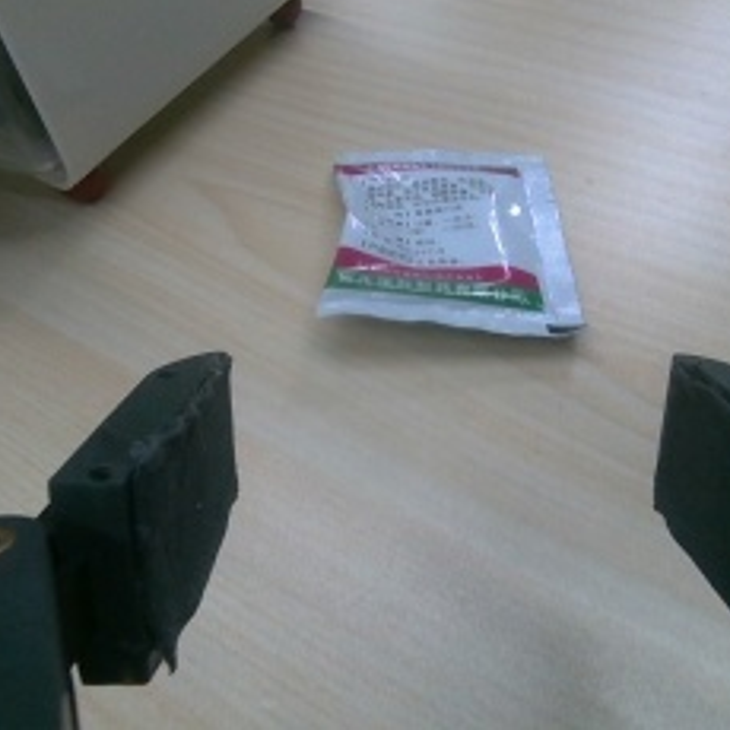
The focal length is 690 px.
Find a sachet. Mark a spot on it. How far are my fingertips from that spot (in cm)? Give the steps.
Where the fingertips would meet: pixel (437, 389), depth ≈ 11.2 cm
Sachet: pixel (445, 242), depth ≈ 19.4 cm
Ahead = object depth - fingertip depth = 19.4 - 11.2 = 8.2 cm
Right of the fingertips ≈ 0.9 cm
Down from the fingertips ≈ -3.6 cm
Distance = √(ahead² + right² + down²) = √(8.2² + 0.9² + (-3.6)²) = 9.0 cm
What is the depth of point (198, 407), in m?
0.085
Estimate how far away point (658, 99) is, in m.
0.246
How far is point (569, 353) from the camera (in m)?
0.179
